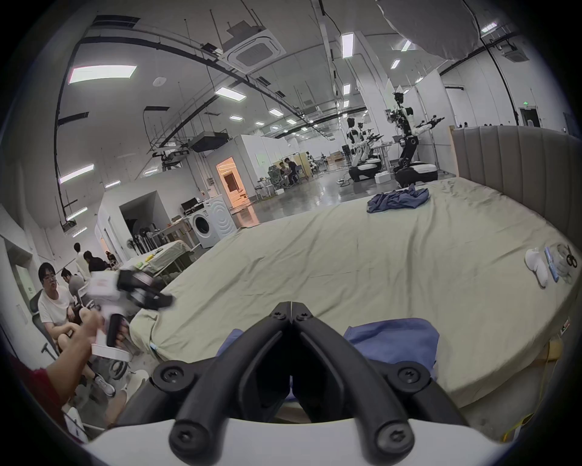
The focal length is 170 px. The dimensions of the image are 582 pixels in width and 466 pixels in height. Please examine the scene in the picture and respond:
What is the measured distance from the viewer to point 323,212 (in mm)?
1107

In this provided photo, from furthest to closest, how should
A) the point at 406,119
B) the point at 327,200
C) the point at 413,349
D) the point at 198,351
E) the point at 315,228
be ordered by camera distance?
1. the point at 327,200
2. the point at 406,119
3. the point at 315,228
4. the point at 198,351
5. the point at 413,349

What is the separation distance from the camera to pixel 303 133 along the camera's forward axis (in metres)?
7.172

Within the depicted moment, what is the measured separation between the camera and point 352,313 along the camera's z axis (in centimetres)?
34.6

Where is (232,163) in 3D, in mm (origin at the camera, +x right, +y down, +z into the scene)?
(-2697, -3214, 7261)

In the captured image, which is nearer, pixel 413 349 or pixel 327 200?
pixel 413 349

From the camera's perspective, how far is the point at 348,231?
2.379 ft

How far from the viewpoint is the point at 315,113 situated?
23.114 ft

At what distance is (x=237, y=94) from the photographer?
3.662m

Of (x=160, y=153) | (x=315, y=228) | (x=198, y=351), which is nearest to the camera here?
(x=198, y=351)

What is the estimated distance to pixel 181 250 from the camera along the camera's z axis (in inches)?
66.48

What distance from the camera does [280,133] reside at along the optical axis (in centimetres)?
739.6

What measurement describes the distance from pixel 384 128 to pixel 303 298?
6357mm

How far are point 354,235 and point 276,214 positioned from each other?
3.167 meters

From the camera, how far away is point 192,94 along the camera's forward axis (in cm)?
424.8

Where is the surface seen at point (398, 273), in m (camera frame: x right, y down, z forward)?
(0.283, 0.106, 0.392)

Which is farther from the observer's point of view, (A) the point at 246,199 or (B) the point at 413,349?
(A) the point at 246,199

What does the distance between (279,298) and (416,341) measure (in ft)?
1.232

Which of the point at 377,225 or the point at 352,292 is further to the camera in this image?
the point at 377,225

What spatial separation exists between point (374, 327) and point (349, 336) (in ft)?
0.156

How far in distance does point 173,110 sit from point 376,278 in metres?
8.237

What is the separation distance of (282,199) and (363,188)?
2642mm

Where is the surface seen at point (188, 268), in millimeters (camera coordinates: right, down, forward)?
(-681, 237, 1007)
